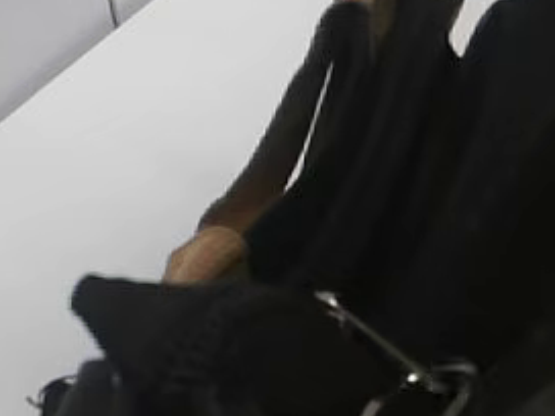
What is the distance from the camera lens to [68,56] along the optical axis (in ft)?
2.037

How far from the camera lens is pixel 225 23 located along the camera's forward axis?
618 mm

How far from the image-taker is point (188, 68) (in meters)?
0.591

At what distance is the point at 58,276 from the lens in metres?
0.485

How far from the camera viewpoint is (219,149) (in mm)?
541

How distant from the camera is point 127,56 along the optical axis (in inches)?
23.75

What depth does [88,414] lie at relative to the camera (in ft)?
0.329
